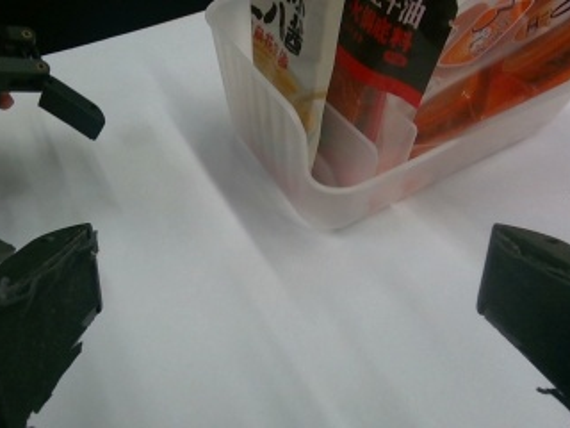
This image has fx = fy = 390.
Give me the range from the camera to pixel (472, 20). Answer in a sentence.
The camera is separated from pixel (472, 20) by 0.279 m.
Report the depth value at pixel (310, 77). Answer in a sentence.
In camera coordinates, pixel (310, 77) has a depth of 0.190 m.
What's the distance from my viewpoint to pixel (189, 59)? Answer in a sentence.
The distance from the camera to pixel (189, 59) comes out to 0.356 m.
